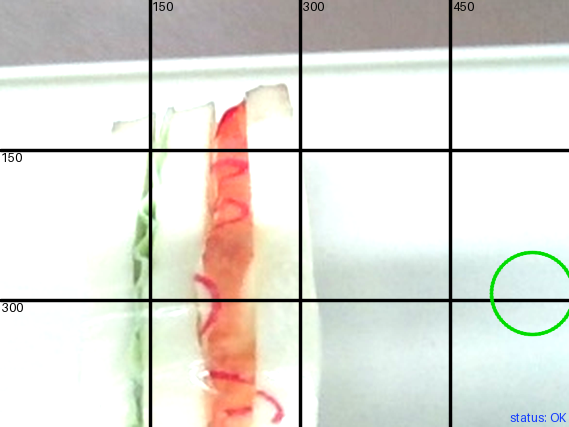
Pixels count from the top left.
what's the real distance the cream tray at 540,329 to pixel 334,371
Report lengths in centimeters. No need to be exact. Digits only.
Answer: 8
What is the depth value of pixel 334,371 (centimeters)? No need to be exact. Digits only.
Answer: 29
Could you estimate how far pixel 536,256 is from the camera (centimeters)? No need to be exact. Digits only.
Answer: 29
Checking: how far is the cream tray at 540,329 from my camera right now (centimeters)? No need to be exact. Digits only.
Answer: 29
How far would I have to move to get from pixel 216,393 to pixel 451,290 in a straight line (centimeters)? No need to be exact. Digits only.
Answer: 17
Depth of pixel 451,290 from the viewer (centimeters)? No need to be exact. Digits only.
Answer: 29
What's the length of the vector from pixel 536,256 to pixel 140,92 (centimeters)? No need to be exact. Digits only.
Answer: 16
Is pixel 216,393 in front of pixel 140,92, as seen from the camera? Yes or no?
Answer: Yes.
